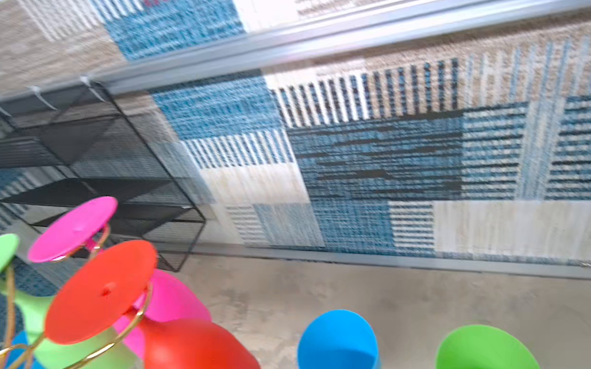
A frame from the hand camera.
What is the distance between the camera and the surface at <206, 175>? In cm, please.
64.8cm.
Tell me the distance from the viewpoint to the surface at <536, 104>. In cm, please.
36.8cm.
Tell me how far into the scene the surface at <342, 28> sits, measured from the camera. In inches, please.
13.4in.
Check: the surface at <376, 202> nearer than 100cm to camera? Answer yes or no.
Yes.
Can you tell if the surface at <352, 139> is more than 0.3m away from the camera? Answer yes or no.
Yes.
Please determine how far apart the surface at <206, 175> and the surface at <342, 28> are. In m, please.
0.400m.
